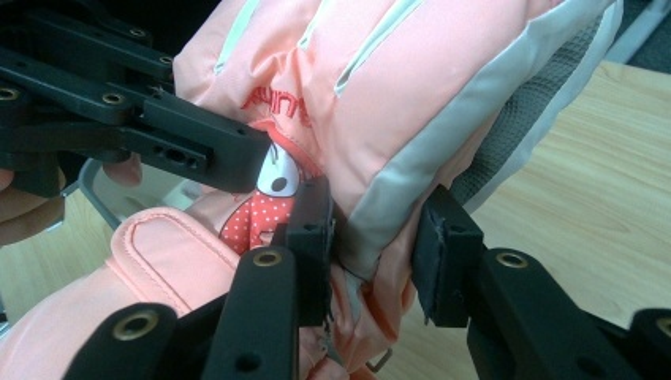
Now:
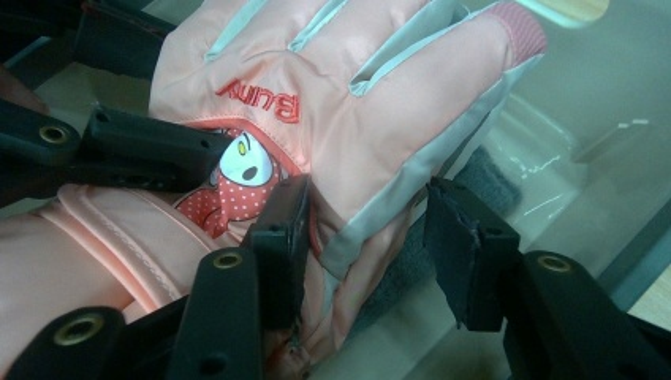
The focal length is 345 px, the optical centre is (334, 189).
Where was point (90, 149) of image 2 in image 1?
moved
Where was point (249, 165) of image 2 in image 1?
moved
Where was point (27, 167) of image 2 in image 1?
moved
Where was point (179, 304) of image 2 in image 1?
on the gripper
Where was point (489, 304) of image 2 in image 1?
on the gripper
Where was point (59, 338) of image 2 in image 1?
on the gripper
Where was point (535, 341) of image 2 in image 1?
on the gripper
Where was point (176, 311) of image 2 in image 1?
on the gripper
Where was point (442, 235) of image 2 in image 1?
on the gripper
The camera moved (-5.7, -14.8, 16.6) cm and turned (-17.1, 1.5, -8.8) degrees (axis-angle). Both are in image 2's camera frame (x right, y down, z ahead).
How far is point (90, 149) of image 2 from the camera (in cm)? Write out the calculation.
In image 1: it moved, so can't triangulate
Estimated depth ≈ 7.6 cm
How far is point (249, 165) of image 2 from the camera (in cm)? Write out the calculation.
In image 1: it moved, so can't triangulate
Estimated depth ≈ 9.3 cm
